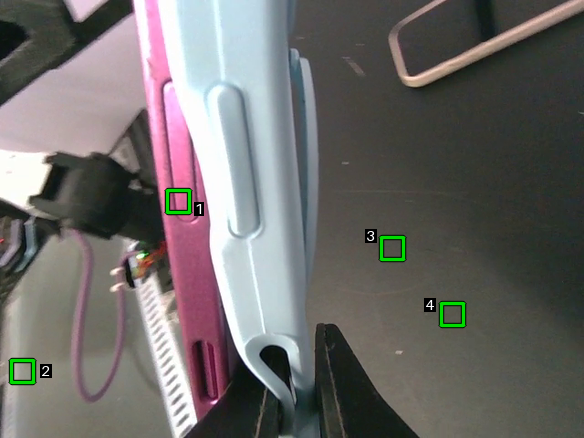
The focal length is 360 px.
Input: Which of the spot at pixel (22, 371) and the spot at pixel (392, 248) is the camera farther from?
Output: spot at pixel (22, 371)
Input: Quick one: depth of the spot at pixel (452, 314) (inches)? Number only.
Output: 9.5
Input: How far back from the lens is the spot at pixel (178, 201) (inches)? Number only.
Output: 2.3
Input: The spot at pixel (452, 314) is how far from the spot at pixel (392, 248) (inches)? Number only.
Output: 2.6
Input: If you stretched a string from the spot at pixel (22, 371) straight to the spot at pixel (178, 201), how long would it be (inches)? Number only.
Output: 30.0
